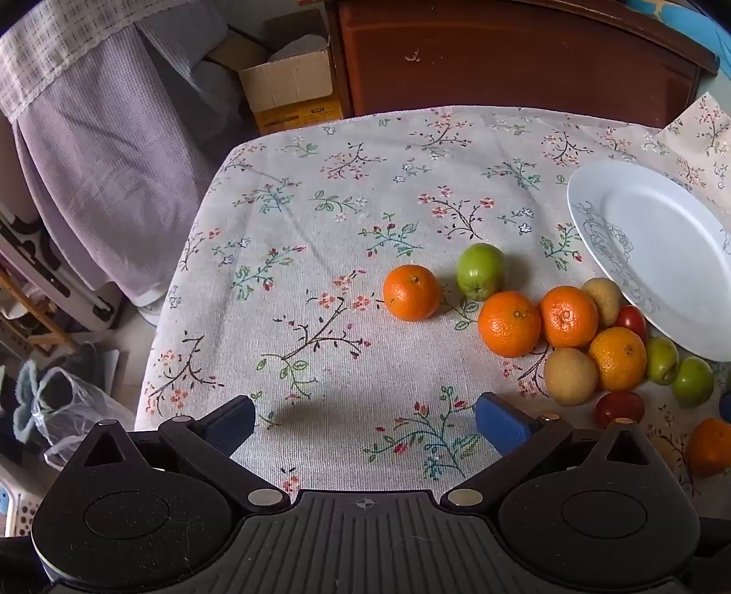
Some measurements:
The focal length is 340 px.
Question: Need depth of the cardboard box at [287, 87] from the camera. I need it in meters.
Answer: 0.379 m

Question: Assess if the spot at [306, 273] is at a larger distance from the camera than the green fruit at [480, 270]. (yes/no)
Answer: yes

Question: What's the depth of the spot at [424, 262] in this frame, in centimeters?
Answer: 20.7 cm

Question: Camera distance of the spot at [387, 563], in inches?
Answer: 1.7 in

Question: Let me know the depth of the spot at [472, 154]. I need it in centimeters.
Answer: 26.4 cm

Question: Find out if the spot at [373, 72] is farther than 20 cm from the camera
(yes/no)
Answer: yes

